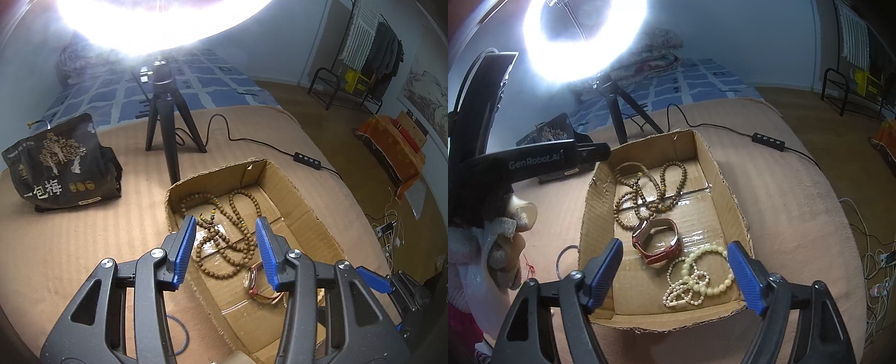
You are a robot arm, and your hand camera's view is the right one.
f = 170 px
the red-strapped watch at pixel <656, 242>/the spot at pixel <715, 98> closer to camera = red-strapped watch at pixel <656, 242>
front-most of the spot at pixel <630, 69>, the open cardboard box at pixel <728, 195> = open cardboard box at pixel <728, 195>
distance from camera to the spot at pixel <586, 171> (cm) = 37.2
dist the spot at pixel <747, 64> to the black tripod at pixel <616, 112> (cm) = 156.5
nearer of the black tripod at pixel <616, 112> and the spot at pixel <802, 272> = spot at pixel <802, 272>
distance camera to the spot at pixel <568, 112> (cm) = 88.2
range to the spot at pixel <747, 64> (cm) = 114.1
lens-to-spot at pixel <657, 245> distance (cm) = 22.2
